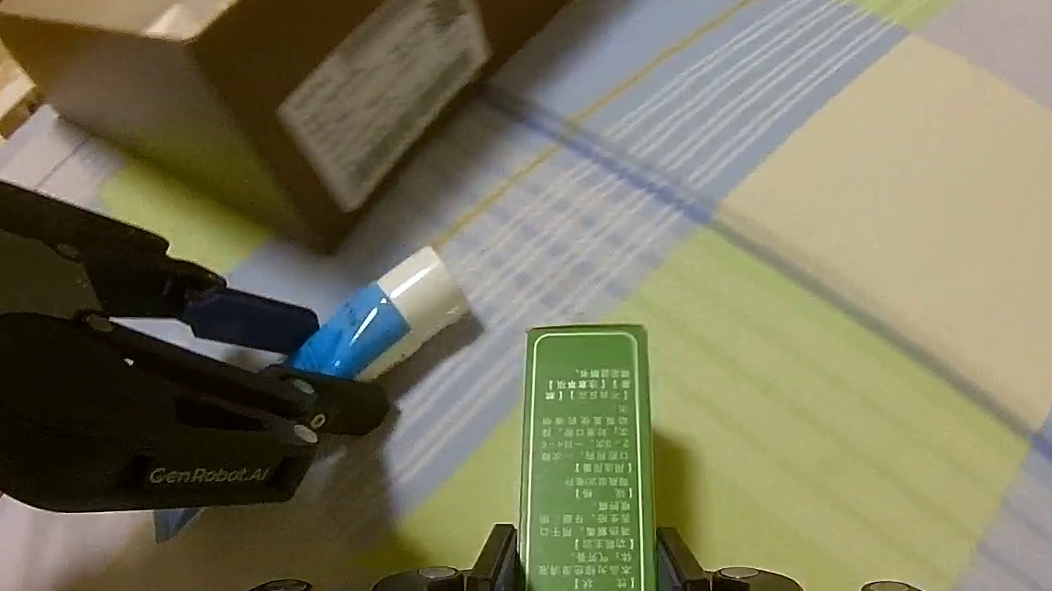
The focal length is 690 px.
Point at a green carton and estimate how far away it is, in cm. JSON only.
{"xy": [586, 507], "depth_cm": 13.3}
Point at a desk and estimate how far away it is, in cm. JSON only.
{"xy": [908, 223], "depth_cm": 24.1}
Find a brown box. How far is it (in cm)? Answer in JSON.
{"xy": [329, 48], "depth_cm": 21.1}
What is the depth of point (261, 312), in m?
0.215
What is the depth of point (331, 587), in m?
0.204
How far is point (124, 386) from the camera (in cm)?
12.2
